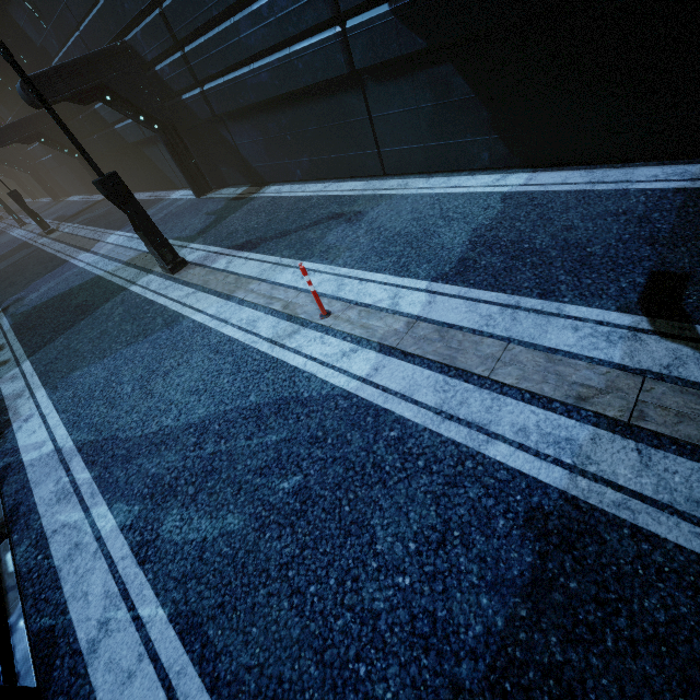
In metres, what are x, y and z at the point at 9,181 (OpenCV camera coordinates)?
(-44.69, -22.16, 45.91)

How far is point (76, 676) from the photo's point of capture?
3.11m

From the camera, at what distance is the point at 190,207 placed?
13.7 m

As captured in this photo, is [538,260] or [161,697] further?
[538,260]

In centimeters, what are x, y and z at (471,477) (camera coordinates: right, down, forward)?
(111, 116, 318)

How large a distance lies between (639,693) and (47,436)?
7800 millimetres

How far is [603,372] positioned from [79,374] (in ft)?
28.7

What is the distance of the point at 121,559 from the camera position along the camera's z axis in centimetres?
378

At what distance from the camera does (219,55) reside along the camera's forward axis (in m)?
9.37

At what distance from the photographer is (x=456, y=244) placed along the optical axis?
586cm

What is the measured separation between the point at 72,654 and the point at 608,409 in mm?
5425

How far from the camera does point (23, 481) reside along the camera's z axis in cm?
526

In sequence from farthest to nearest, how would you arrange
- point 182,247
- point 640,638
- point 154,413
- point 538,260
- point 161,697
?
point 182,247 > point 154,413 > point 538,260 > point 161,697 > point 640,638

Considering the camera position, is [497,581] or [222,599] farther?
[222,599]

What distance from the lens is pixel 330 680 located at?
2.52m

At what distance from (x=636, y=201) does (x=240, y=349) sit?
6.41m

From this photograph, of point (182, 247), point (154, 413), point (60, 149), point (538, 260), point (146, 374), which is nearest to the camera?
point (538, 260)

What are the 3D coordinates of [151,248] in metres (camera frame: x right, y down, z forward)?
(-4.95, -2.52, 8.73)

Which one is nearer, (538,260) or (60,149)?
(538,260)

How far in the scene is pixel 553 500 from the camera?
9.32 feet

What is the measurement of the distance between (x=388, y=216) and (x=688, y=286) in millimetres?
5098

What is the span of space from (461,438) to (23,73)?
9676mm

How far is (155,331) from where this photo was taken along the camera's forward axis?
286 inches
